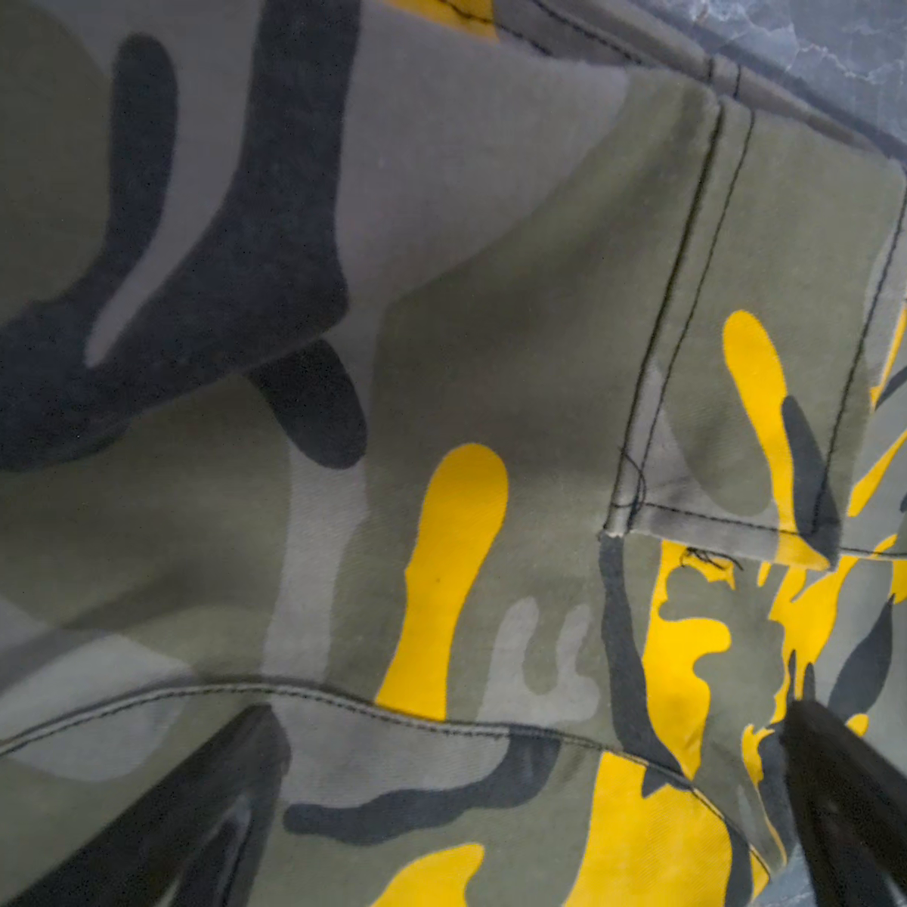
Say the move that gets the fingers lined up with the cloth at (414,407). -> Just 2.1 cm to the left and 4.5 cm up.
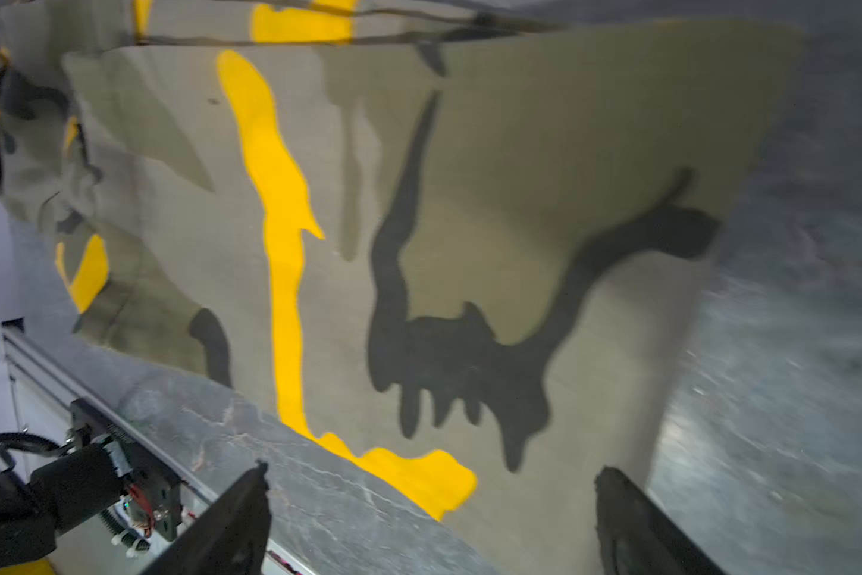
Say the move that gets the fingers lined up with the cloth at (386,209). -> Just 1.8 cm to the left and 2.4 cm up.
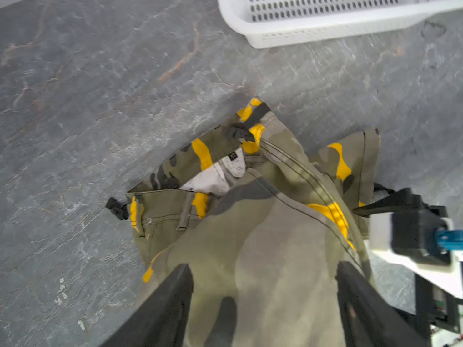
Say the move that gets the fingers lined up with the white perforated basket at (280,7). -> Just 4.1 cm to the right and 13.8 cm up.
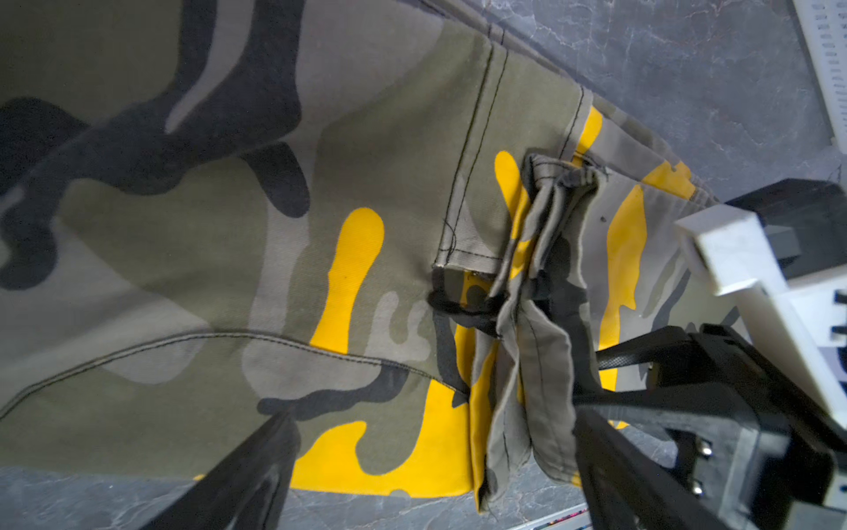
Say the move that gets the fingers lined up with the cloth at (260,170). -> Just 6.3 cm to the left and 6.5 cm up.
